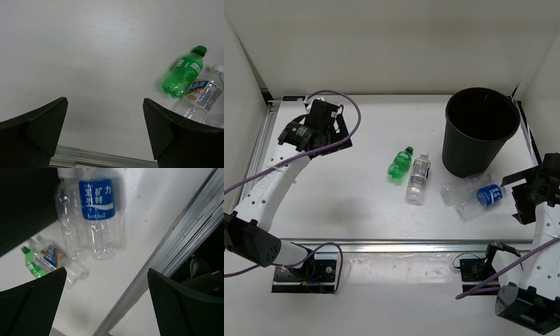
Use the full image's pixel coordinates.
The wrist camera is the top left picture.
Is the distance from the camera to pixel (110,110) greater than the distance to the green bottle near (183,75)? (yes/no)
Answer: yes
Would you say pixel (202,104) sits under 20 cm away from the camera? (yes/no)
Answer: no
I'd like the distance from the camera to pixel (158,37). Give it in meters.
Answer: 0.369 m
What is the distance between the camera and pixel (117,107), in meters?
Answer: 0.392 m
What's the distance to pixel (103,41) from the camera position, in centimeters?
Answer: 35.5 cm
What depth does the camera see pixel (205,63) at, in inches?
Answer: 15.7 in
